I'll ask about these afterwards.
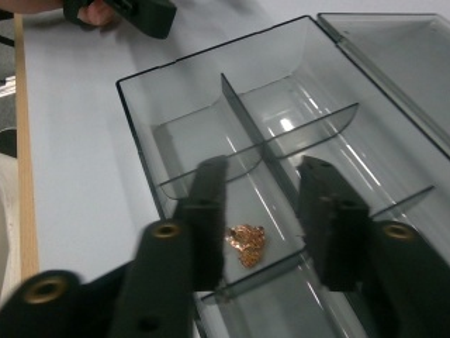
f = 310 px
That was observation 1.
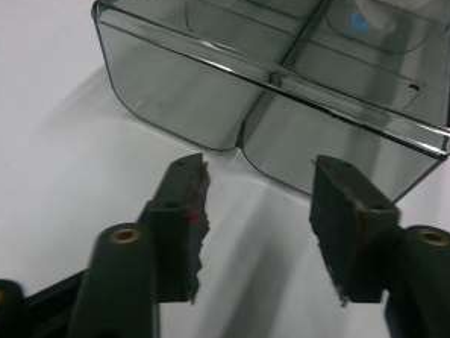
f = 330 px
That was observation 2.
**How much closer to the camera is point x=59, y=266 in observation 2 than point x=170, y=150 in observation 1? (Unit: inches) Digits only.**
3.4

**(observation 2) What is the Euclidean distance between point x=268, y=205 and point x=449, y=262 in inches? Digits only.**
2.8

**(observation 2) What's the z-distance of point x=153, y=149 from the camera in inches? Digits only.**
5.4

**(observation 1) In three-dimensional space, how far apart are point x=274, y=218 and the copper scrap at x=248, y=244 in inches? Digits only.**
0.8

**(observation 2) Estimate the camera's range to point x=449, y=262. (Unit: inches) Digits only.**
2.4

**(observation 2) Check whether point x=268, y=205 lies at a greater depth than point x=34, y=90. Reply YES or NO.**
NO.

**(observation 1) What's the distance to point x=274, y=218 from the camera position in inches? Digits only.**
6.4

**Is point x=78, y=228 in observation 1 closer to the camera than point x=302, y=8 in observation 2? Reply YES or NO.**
YES.

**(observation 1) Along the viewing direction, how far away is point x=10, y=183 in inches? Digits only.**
9.1

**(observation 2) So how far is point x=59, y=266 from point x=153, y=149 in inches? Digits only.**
2.2

